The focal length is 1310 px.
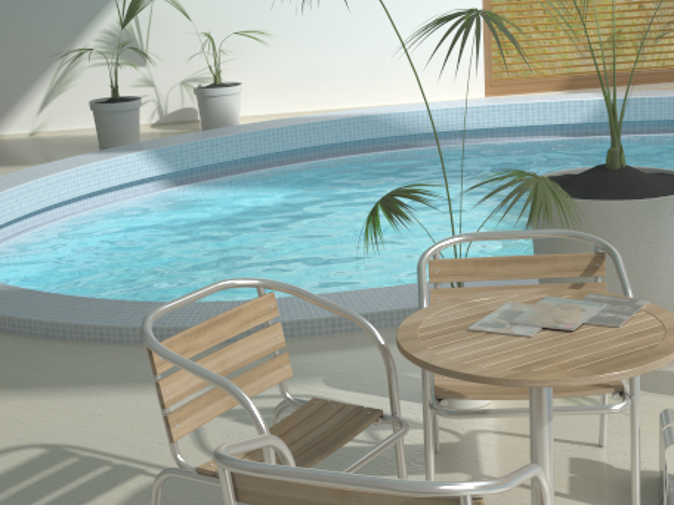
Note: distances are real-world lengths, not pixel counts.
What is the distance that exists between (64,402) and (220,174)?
221 inches

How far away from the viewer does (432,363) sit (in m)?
2.98

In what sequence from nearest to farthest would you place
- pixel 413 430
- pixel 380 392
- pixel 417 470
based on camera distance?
pixel 417 470
pixel 413 430
pixel 380 392

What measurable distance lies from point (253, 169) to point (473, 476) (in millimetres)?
6737

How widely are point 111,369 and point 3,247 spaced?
3.50 m

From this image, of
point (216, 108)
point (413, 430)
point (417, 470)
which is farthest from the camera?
point (216, 108)

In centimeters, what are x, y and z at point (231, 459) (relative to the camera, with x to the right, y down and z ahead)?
(-20, 40, 250)

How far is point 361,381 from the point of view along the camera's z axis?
16.3ft

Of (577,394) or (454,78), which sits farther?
(454,78)

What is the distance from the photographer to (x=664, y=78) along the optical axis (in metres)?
12.3

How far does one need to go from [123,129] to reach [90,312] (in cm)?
478

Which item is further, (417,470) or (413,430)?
(413,430)

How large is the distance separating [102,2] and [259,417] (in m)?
8.56

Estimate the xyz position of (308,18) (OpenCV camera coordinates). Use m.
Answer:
(-0.25, -2.05, 11.46)

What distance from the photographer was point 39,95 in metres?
11.2

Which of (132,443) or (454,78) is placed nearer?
(132,443)

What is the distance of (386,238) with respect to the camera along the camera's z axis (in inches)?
321

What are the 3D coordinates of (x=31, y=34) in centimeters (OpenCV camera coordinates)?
(-258, -184, 1110)

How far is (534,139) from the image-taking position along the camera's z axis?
11.2 metres

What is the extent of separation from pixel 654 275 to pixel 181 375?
7.14 feet

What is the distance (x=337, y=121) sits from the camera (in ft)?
35.5

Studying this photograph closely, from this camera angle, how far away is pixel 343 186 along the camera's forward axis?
9754 millimetres

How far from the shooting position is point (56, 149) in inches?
413
